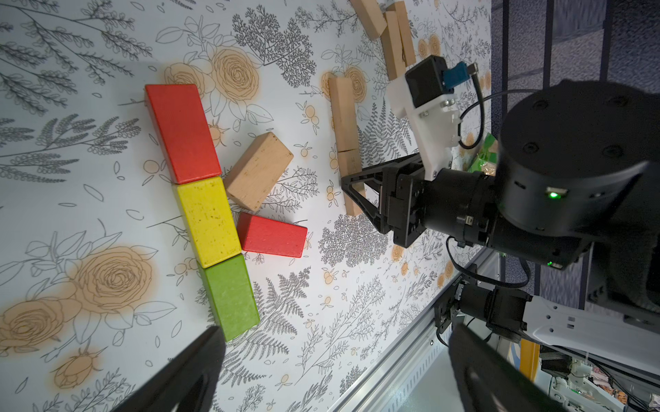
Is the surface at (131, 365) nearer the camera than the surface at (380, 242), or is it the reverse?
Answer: surface at (131, 365)
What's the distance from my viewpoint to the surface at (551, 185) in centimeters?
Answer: 11.6
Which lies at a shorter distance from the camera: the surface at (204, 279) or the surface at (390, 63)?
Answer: surface at (204, 279)
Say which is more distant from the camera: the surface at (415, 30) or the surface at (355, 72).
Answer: surface at (415, 30)
